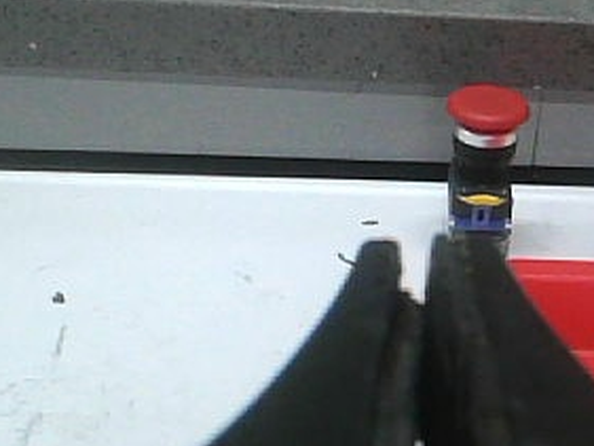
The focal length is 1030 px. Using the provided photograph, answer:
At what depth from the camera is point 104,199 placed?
537 mm

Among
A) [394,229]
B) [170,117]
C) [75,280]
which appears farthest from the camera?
[170,117]

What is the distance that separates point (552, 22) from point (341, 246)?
153 mm

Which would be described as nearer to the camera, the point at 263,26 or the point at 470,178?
the point at 470,178

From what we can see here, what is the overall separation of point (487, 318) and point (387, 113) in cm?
45.1

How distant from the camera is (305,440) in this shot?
80mm

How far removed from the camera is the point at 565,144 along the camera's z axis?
0.550 m

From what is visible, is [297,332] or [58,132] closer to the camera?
[297,332]

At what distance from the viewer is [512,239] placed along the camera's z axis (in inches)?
19.90

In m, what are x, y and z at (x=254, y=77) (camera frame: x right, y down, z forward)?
(-0.022, -0.074, 0.530)

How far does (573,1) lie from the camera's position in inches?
20.83

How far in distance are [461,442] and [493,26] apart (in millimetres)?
440

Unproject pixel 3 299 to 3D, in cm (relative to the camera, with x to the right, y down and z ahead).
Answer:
(-12.1, 3.0, 46.3)

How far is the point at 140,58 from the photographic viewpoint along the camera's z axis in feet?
1.732

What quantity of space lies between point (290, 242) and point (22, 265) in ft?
0.387

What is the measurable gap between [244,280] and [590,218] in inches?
7.17

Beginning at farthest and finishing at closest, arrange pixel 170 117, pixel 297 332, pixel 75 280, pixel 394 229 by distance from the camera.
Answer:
pixel 170 117 → pixel 394 229 → pixel 75 280 → pixel 297 332

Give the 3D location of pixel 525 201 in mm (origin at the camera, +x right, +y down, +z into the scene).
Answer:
(119, -10, 539)

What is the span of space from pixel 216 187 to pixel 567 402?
1.544 feet

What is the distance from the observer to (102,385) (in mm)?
415

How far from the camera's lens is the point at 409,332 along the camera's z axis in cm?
10.9

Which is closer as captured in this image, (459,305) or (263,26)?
(459,305)

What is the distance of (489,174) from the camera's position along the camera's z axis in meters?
0.465
